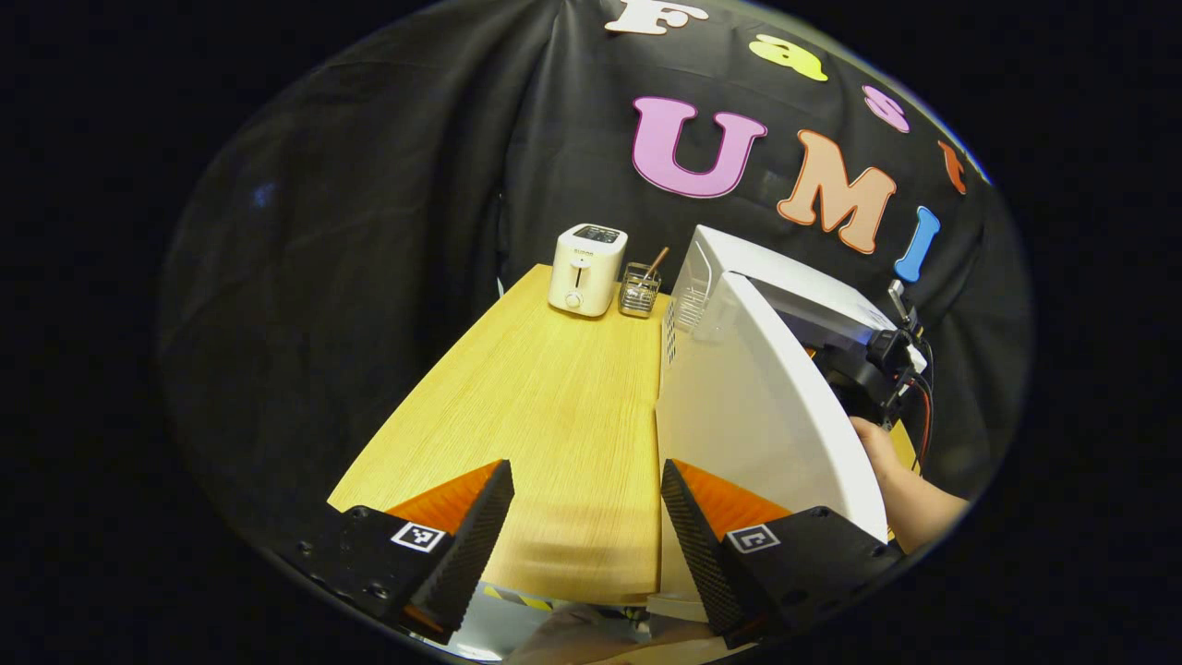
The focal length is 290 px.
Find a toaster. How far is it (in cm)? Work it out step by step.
Location: (587, 268)
Edge pixels: (553, 262), (617, 276)
Span in the image = √((617 - 553)² + (276 - 262)²) = 66 px
True span ≈ 12.3 cm
Depth = focal length · true span / span in the image = 290 · 12.3 / 66 = 54.0 cm
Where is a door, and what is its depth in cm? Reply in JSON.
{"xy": [766, 416], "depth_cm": 15.8}
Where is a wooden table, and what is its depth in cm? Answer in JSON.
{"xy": [545, 406], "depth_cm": 37.3}
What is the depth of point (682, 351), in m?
0.360
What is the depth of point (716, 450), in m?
0.208
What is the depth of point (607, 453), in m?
0.331
